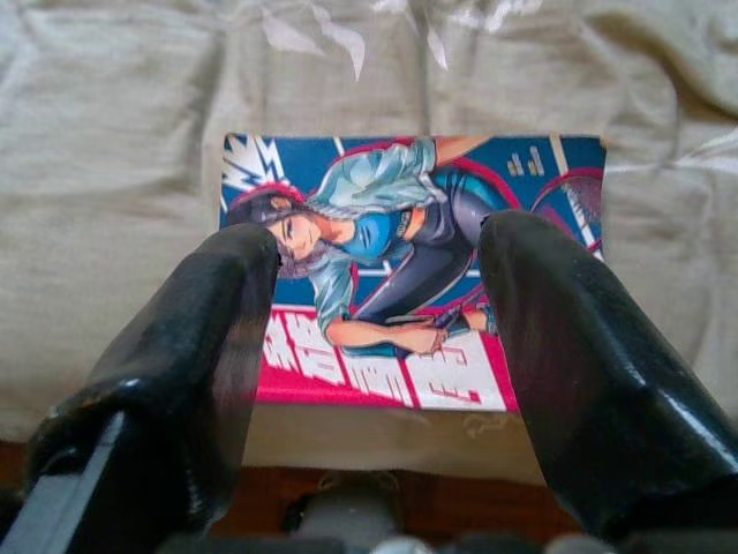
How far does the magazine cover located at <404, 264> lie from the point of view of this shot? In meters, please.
approximately 0.242m
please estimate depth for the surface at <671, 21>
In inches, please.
approximately 10.0in
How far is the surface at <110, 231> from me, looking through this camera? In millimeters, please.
approximately 265mm
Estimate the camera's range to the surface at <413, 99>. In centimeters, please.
approximately 26.2cm
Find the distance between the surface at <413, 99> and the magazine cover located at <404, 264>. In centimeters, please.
approximately 9.7cm
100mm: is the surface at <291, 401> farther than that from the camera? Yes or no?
yes
